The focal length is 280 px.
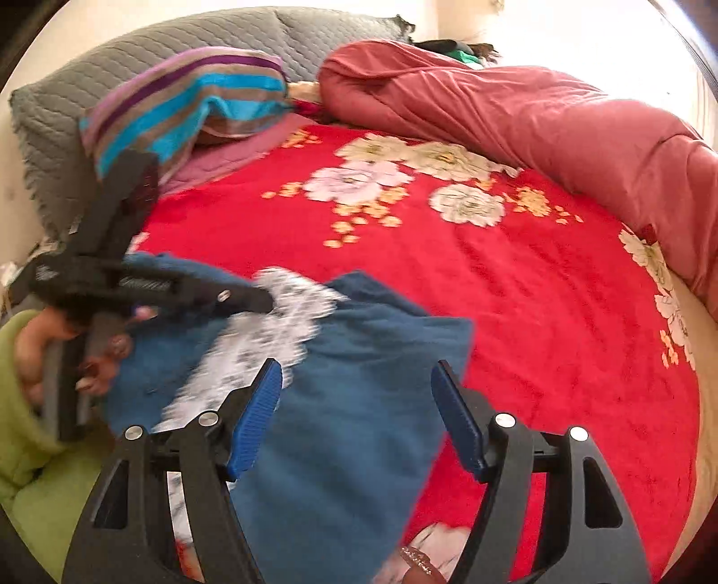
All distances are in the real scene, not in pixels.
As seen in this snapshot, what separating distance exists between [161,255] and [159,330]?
9.3cm

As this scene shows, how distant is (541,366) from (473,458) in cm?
16.1

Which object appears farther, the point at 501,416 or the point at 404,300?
the point at 404,300

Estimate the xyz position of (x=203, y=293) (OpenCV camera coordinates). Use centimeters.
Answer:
(-8.4, -0.1, 13.4)

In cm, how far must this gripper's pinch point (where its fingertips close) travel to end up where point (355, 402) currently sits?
4.6

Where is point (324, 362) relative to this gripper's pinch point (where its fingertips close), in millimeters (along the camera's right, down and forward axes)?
(-23, 8, 51)

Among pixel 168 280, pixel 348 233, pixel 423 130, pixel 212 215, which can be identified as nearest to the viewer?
pixel 168 280

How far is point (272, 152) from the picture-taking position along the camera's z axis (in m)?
0.56

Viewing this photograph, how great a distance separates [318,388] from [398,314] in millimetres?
79

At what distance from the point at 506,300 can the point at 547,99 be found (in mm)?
515

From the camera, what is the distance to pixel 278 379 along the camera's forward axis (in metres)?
0.11

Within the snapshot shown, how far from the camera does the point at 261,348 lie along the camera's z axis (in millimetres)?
178

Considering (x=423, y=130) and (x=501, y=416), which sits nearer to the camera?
(x=501, y=416)

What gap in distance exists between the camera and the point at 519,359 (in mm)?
185

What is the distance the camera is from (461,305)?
0.753ft

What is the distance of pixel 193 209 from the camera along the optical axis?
15.79 inches

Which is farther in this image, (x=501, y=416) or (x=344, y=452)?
(x=344, y=452)

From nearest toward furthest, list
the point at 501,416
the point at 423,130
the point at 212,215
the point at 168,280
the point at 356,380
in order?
the point at 501,416 < the point at 168,280 < the point at 356,380 < the point at 212,215 < the point at 423,130

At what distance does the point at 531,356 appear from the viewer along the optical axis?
0.609ft

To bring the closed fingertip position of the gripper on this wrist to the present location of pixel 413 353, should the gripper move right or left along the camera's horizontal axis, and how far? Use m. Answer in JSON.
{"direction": "right", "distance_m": 0.036}

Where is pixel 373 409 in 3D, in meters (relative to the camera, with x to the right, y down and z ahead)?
(0.010, 0.070, 0.160)

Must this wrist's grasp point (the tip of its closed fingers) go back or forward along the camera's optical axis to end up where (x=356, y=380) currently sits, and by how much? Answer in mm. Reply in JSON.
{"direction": "forward", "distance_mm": 45}

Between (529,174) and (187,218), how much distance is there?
59.7 centimetres

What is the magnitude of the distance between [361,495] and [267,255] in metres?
0.25

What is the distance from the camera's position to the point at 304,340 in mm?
186

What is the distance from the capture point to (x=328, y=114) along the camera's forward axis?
0.70 metres

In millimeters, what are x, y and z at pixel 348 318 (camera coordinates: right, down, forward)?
(-6, 16, 197)
